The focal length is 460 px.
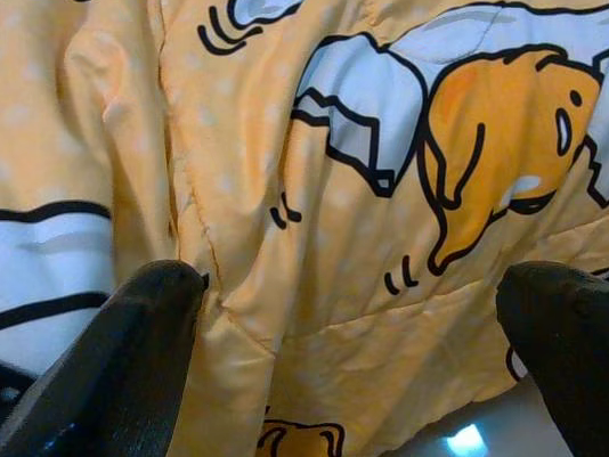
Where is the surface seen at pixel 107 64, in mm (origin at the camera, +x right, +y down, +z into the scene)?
(-117, -98, 280)

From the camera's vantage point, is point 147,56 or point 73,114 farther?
point 147,56

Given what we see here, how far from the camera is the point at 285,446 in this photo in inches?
15.49

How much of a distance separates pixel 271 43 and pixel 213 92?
2.27 inches

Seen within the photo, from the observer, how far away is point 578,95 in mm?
324

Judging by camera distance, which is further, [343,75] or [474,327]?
[474,327]

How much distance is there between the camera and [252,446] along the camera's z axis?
30.7 centimetres

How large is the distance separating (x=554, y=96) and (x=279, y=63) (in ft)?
0.640

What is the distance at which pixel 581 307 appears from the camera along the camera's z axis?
0.074 m

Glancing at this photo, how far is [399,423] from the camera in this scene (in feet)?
1.354

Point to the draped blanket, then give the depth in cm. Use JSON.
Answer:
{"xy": [331, 195], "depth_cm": 27.7}

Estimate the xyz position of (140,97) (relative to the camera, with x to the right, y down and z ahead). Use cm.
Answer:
(-9.4, -7.5, 26.9)

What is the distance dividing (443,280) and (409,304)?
0.029 m

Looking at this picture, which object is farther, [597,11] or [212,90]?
[597,11]

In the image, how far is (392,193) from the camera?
29.4 cm

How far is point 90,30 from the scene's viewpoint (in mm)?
295

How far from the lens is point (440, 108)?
0.304 metres

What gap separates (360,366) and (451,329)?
75mm
